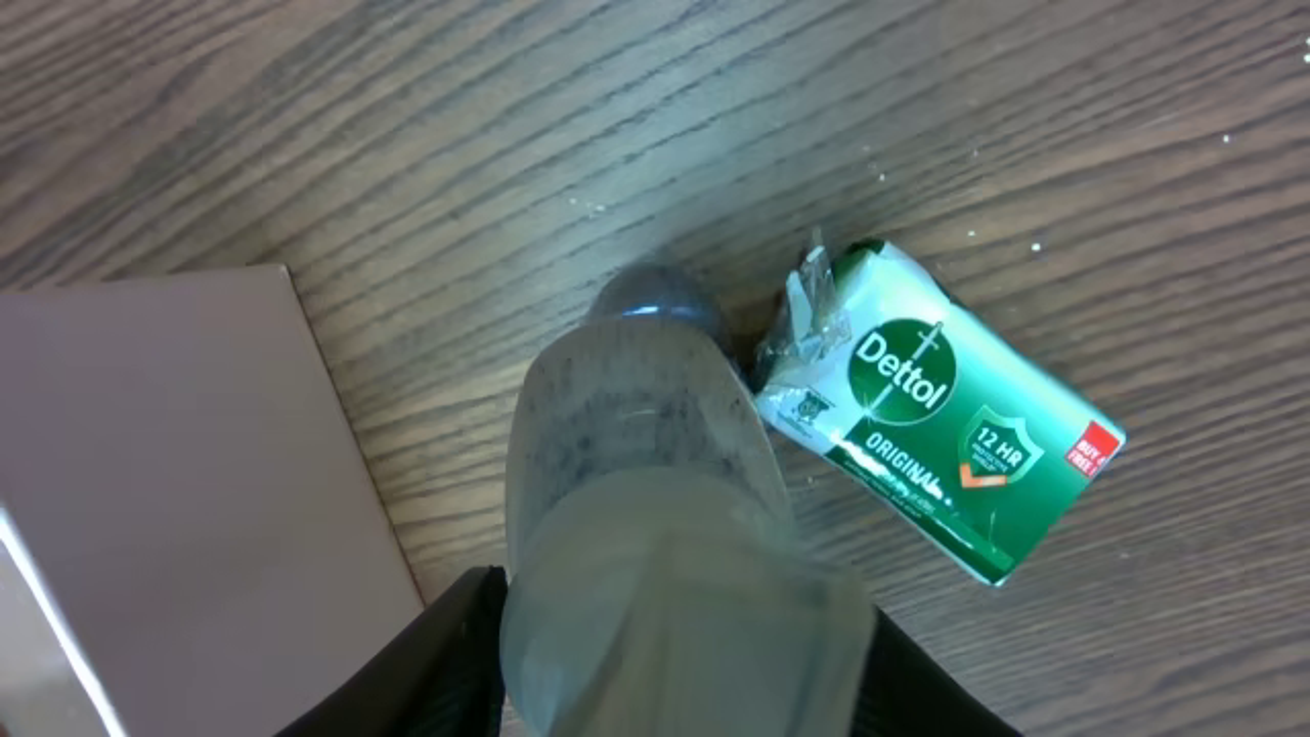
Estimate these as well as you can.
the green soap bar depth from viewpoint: 172 millimeters
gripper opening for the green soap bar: 52 millimeters
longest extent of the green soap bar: 94 millimeters
